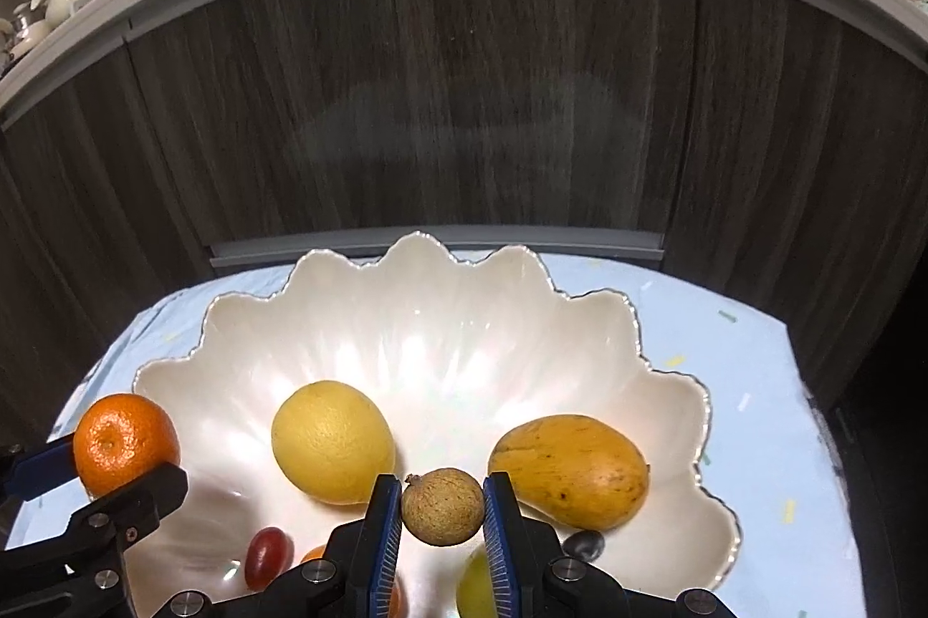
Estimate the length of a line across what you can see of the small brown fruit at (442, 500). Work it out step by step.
True span ≈ 2.1 cm
Edge pixels: (442, 468), (442, 546)
Span in pixels = 546 − 468 = 78 px
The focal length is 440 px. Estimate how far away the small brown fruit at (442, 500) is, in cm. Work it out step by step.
Depth = focal length × true span ÷ span in pixels = 440 × 2.1 ÷ 78 = 11.8 cm
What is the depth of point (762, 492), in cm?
18.7
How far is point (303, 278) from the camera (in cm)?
25.3
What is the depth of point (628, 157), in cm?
38.2
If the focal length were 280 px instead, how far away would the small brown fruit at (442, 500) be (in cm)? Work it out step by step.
Depth = focal length × true span ÷ span in pixels = 280 × 2.1 ÷ 78 = 7.5 cm
